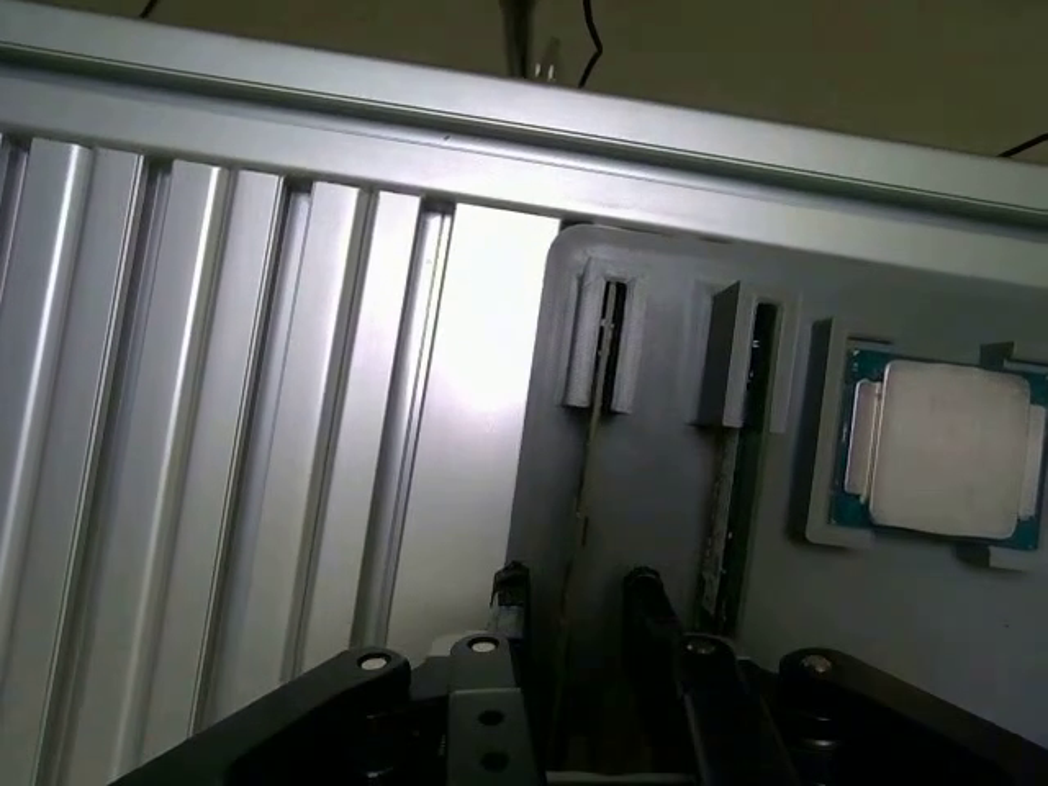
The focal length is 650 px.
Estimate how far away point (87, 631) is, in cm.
17.7
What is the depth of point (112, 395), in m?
0.180
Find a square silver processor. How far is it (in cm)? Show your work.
Pixel: (947, 438)
Endpoints: (936, 532), (955, 366)
Span in the image = sqrt((955 - 936)^2 + (532 - 366)^2) = 167 px
True span ≈ 4.2 cm
Depth = focal length * true span / span in the image = 650 * 4.2 / 167 = 16.3 cm
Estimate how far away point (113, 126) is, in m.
0.179
